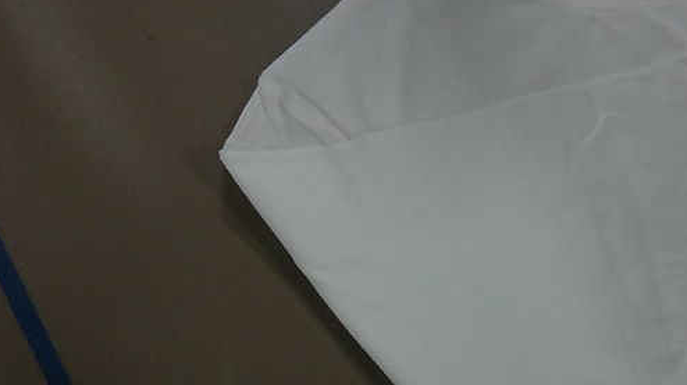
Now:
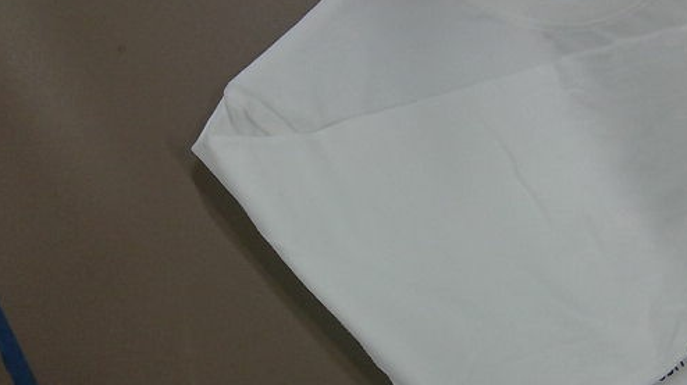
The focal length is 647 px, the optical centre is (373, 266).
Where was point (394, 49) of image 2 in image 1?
[433, 34]
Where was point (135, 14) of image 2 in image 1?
[166, 2]
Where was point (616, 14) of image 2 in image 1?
out of view
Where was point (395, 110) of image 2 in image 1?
[435, 98]
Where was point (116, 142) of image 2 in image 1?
[148, 134]
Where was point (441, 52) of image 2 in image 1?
[482, 37]
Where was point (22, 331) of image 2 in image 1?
[55, 329]
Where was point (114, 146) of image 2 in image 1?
[147, 138]
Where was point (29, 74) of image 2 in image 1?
[60, 65]
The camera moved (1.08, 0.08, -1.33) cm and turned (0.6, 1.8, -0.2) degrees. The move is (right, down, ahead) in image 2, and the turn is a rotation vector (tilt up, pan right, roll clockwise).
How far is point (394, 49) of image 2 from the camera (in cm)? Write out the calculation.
In image 1: (433, 34)
Lens distortion: small
Corrected for the turn = (433, 34) rotated by (-0.6, -1.8, 0.2) degrees = (413, 42)
Shift in x = 413 - 394 = 19 px
Pixels from centre = 413 - 373 = 40 px
Depth = (focal length * move right - pixels from centre * move ahead) / shift = (647 * 1.08 - 40 * (-1.33)) / 19 = (698.76 - (-53.2)) / 19 = 751.96 / 19 = 39.6 cm
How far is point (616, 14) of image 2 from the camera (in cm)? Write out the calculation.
In image 1: out of view, so can't triangulate
Depth by eye ~ 40.8 cm
